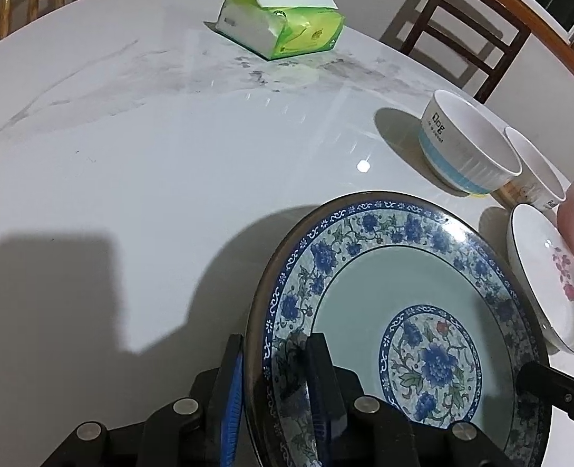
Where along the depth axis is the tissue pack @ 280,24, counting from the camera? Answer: That's 29.5 cm.
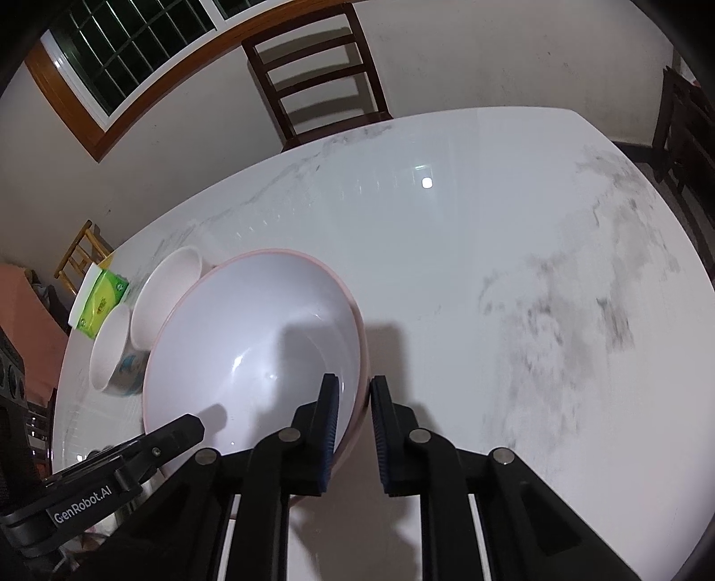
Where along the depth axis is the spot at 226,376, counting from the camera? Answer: That's 19.0 cm.
